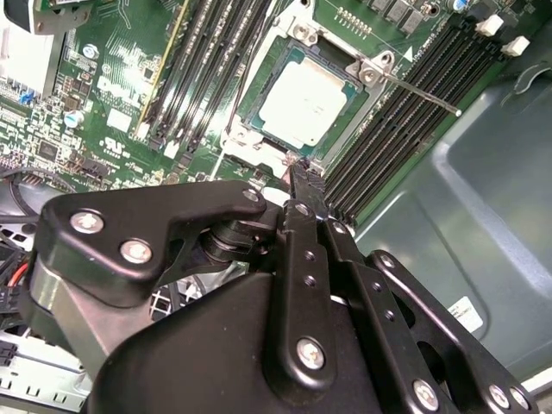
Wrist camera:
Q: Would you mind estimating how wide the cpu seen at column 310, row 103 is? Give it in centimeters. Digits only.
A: 4
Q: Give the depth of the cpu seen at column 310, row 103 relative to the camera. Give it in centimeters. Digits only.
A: 20
